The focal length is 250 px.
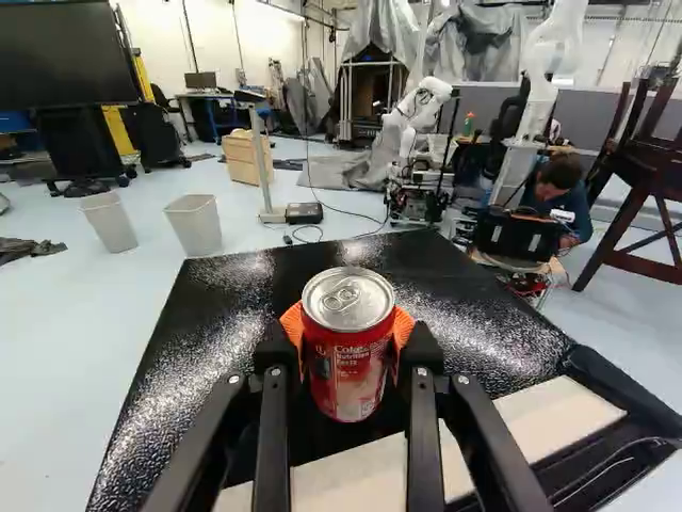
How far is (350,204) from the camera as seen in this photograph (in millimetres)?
2801

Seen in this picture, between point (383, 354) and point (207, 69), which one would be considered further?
point (207, 69)

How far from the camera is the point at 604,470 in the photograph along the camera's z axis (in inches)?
7.57

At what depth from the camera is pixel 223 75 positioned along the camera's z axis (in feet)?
18.791

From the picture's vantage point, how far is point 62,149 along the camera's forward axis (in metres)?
2.730

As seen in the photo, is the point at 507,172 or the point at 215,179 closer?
the point at 507,172

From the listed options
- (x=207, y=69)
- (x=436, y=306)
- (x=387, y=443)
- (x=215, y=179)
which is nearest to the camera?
(x=387, y=443)

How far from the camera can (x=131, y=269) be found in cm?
172.0

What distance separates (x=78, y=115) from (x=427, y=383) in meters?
4.193

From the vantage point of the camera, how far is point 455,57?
9.491ft

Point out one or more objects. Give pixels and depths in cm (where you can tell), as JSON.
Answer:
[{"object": "wooden cabinet", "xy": [245, 158], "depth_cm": 310.1}, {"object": "red drink can", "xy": [350, 369], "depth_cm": 15.6}, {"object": "big dark screen", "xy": [58, 56]}]

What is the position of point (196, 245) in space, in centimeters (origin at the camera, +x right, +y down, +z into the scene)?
(-112.0, -15.3, 183.8)

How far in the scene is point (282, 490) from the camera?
0.079 m

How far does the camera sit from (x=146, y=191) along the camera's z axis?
3028mm

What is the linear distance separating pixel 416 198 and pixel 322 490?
87.92 inches

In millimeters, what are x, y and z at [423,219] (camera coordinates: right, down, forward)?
(661, -430, 2283)

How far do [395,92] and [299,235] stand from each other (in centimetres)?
360.2

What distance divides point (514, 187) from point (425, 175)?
0.848 m
